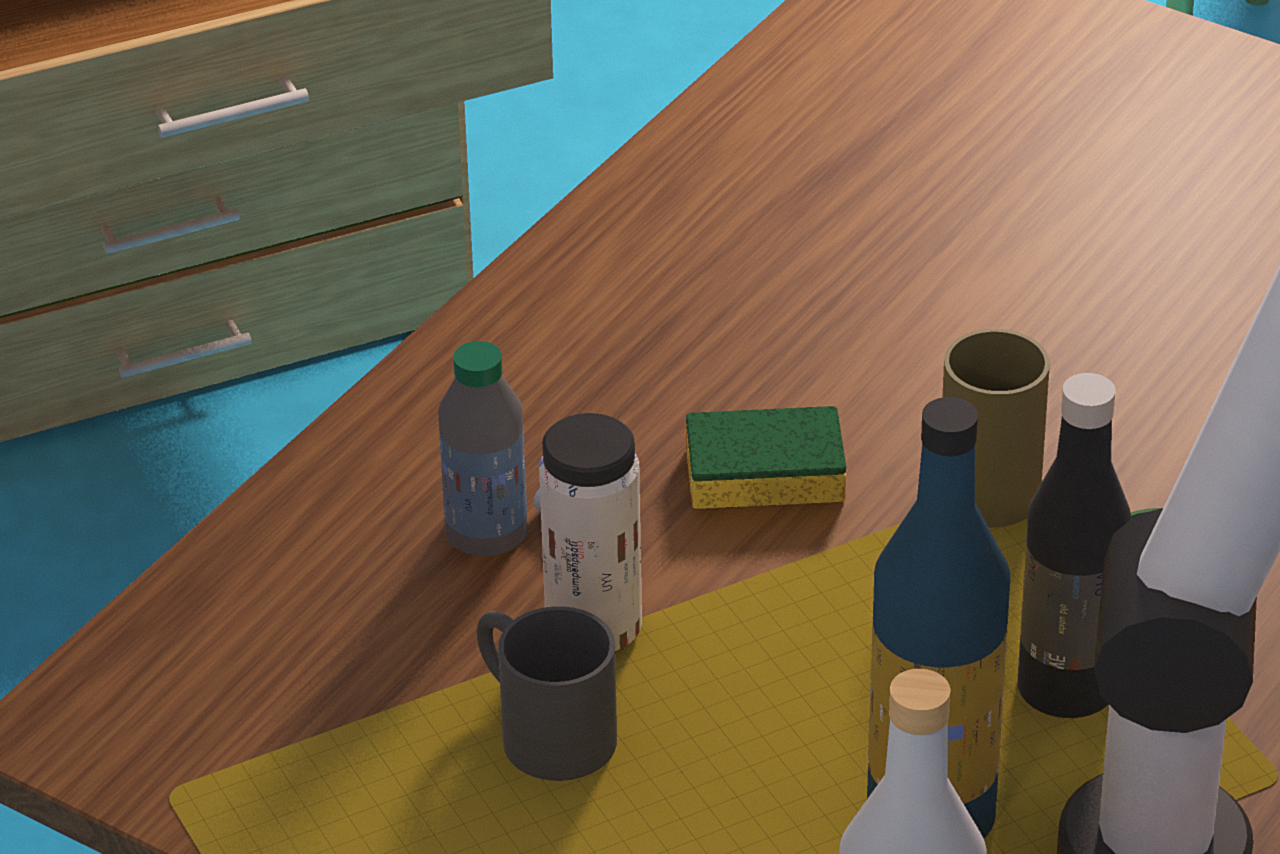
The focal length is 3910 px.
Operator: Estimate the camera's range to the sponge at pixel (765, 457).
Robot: The depth of the sponge at pixel (765, 457) is 2.51 m.
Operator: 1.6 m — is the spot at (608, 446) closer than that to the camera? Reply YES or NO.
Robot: NO
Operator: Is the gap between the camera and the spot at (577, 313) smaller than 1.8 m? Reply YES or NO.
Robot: NO
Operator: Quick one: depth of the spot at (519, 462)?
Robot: The spot at (519, 462) sits 2.45 m from the camera.
